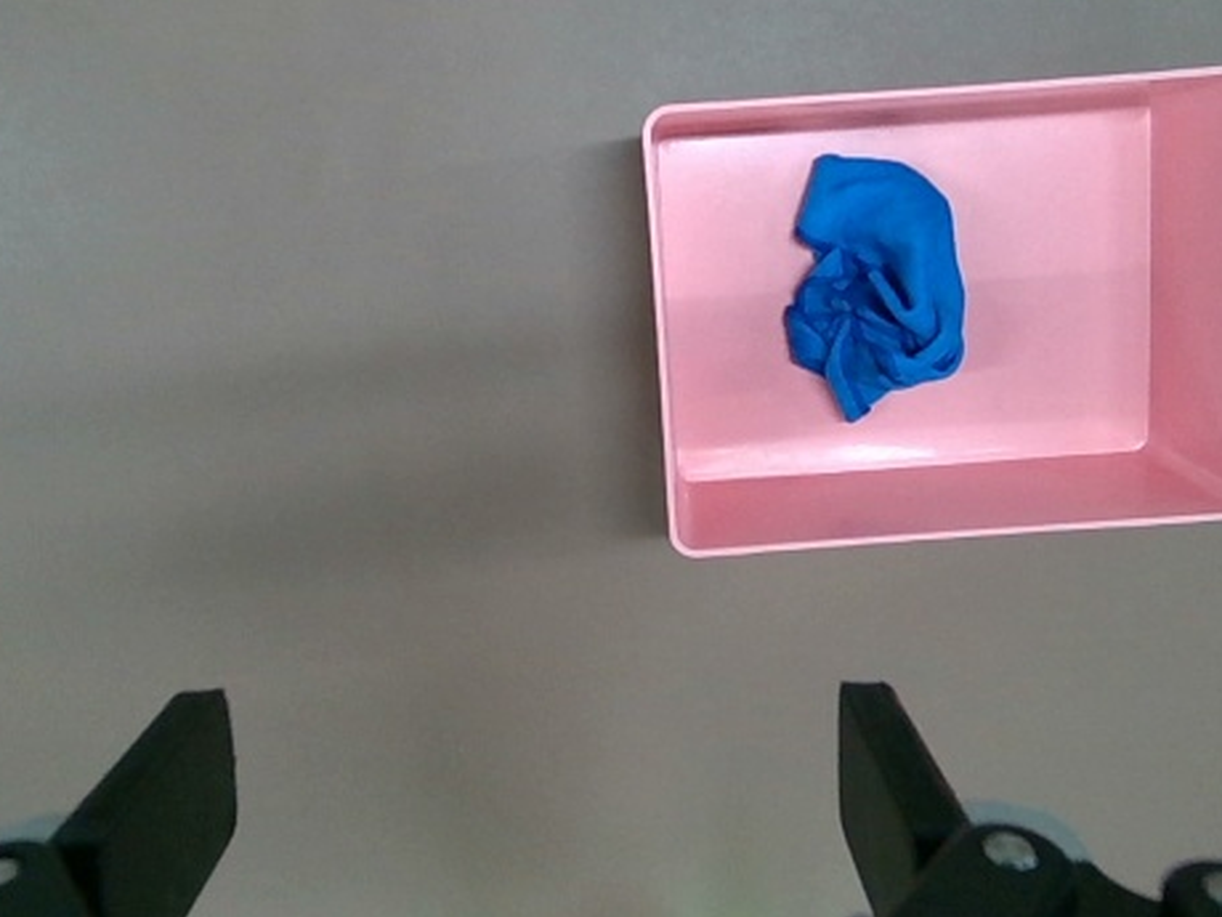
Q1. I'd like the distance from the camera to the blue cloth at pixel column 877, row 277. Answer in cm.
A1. 59.6 centimeters

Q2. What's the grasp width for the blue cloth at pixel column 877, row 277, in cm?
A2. 9.4 centimeters

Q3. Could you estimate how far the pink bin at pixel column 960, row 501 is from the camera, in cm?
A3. 59.3 centimeters

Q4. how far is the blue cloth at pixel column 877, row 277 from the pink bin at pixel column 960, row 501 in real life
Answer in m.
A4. 0.137 meters

